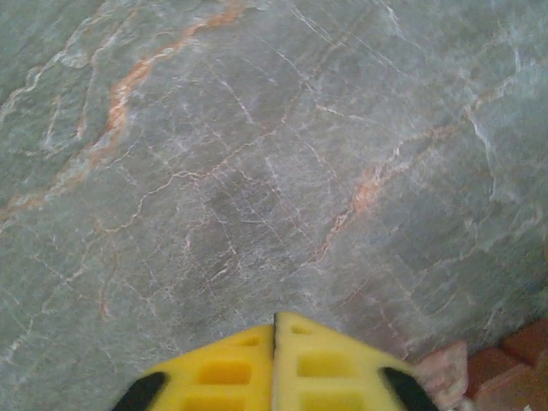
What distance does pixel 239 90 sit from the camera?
0.145m

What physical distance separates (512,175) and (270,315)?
0.131 m

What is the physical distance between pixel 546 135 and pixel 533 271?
2.55 inches

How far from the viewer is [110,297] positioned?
0.143 metres

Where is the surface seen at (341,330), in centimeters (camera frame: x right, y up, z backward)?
(3.2, -5.6, -15.2)

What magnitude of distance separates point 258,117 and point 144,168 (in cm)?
5.3

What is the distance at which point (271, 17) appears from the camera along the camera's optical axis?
14.6 cm

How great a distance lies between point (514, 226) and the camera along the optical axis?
6.21 inches

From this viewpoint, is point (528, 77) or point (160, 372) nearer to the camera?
point (160, 372)

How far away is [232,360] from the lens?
0.219 feet

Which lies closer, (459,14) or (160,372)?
(160,372)

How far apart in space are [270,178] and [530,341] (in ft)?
0.440

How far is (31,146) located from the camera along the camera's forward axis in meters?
0.139

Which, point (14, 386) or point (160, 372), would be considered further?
point (14, 386)

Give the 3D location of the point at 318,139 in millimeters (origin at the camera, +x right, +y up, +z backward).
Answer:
(22, 29, -149)

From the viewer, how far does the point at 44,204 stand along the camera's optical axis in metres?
0.140

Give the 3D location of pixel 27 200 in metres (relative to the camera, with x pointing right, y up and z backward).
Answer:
(-0.101, 0.002, -0.139)

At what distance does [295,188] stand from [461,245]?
0.269 ft

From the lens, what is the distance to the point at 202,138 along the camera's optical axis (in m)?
0.145

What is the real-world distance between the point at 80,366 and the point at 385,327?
13.6 centimetres

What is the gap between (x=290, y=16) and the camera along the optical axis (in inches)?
5.77
